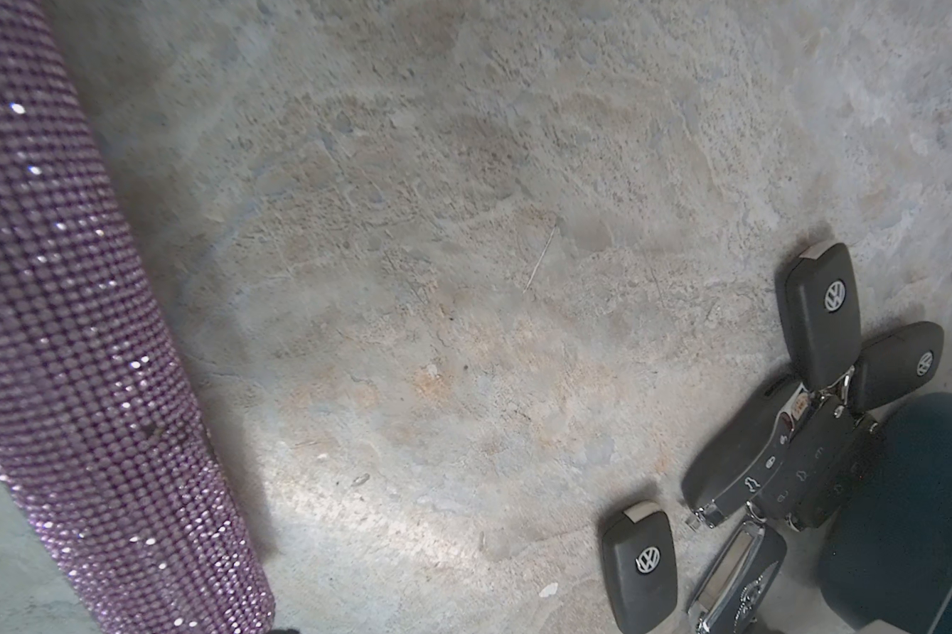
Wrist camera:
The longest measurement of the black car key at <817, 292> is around 2.5 inches.
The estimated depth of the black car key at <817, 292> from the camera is 7.9 inches.
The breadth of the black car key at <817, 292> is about 1.4 inches.
